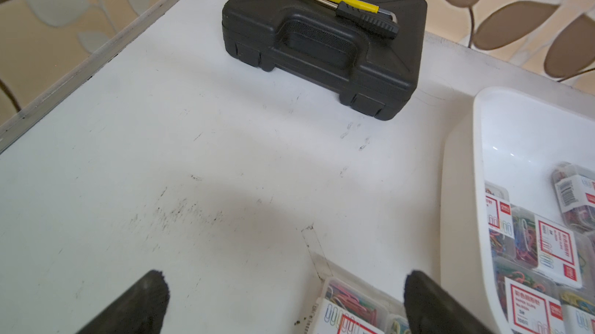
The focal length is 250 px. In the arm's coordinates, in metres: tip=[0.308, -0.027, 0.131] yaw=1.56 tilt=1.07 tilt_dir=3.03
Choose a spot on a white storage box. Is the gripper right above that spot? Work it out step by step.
White storage box: pixel (515, 136)
Where the gripper would land: (258, 303)
Offset right in the picture ≈ 0.283 m
Offset up in the picture ≈ 0.156 m
Picture right, in the arm's axes = (cos(yaw), sin(yaw)) = (cos(1.56), sin(1.56)) = (0.011, 1.000)
Picture up, in the arm's axes = (-sin(yaw), cos(yaw)) = (-1.000, 0.011)
Move = offset right * picture right + offset up * picture up = 0.283 * (0.011, 1.000) + 0.156 * (-1.000, 0.011) = (-0.153, 0.285) m
Target = tip + move = (0.308, -0.027) + (-0.153, 0.285) = (0.155, 0.258) m
Distance to move = sqrt((-0.153)^2 + 0.285^2) = 0.323 m
Lined up (within 0.02 m)? 0.323 >= 0.02, so no
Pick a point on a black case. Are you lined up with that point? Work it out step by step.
Black case: pixel (283, 31)
Where the gripper would land: (258, 303)
Offset right in the picture ≈ 0.007 m
Offset up in the picture ≈ 0.254 m
Picture right, in the arm's axes = (cos(yaw), sin(yaw)) = (cos(1.56), sin(1.56)) = (0.011, 1.000)
Picture up, in the arm's axes = (-sin(yaw), cos(yaw)) = (-1.000, 0.011)
Move = offset right * picture right + offset up * picture up = 0.007 * (0.011, 1.000) + 0.254 * (-1.000, 0.011) = (-0.254, 0.010) m
Target = tip + move = (0.308, -0.027) + (-0.254, 0.010) = (0.054, -0.017) m
Distance to move = sqrt((-0.254)^2 + 0.010^2) = 0.254 m
Lined up (within 0.02 m)? 0.254 >= 0.02, so no
